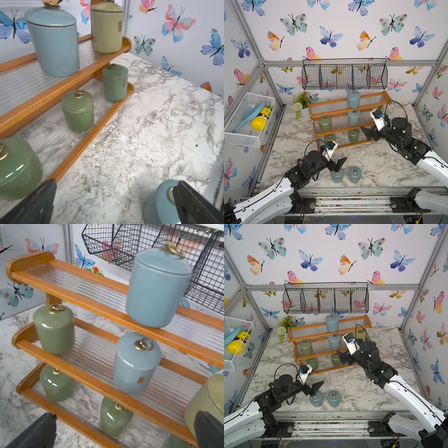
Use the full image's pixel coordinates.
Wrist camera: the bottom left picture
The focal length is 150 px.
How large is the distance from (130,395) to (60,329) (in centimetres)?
17.7

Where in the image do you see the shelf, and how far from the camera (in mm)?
[206,355], 182 mm

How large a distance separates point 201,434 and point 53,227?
819 millimetres

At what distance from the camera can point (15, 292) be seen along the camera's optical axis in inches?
26.35

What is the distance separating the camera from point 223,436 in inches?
2.63

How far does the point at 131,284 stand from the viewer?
19.7cm

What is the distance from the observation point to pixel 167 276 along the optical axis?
16.2 cm

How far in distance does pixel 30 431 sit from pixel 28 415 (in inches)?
14.82

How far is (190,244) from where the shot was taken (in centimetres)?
40.9

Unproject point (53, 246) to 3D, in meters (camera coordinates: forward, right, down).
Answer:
(0.701, -0.264, -0.383)

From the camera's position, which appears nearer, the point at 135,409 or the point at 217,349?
the point at 217,349

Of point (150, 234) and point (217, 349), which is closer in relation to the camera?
point (217, 349)

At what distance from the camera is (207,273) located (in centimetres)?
41.3

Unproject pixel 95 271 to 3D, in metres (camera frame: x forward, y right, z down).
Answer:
(0.698, -0.072, -0.281)

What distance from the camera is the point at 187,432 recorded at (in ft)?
0.79

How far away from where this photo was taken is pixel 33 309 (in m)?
0.67

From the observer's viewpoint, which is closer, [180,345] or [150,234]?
[180,345]

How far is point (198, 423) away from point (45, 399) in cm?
39.4

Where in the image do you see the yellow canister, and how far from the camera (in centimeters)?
(222, 405), 18.9 centimeters
